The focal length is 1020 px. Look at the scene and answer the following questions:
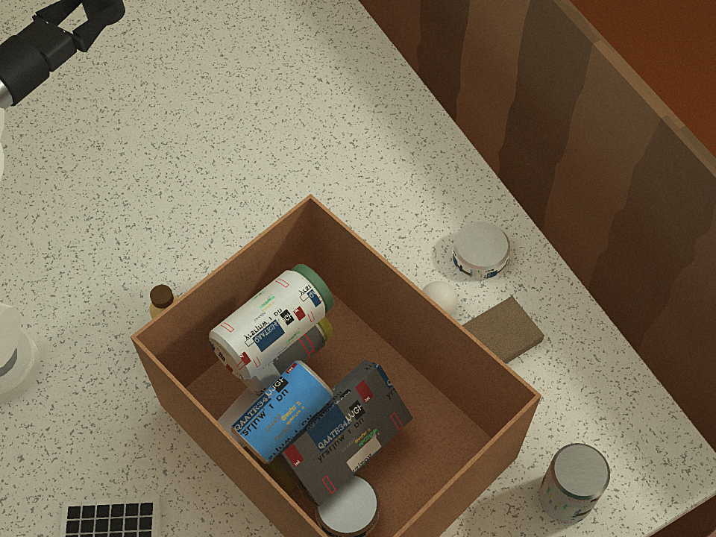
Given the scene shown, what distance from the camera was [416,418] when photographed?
4.663 feet

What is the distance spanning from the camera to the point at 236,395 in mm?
1439

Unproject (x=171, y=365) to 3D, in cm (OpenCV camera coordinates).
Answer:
(-24.9, 13.0, 136.7)

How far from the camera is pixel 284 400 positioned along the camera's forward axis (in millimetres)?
1250

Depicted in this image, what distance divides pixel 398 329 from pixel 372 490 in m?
0.22

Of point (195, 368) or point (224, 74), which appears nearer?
point (195, 368)

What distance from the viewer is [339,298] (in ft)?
4.96

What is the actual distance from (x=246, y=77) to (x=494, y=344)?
63.9 cm

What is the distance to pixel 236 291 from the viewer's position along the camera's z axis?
4.480 feet

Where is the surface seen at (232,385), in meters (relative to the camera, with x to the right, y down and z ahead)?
(-0.178, 0.165, 1.447)

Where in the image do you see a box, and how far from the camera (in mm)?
(506, 330), 1467 mm

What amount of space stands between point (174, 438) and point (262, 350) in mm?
252

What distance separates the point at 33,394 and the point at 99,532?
0.766 ft

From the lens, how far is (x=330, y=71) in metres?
1.74

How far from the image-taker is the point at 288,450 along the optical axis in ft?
4.17

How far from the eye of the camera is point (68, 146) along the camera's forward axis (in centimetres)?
165.9

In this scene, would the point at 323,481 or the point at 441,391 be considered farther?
the point at 441,391
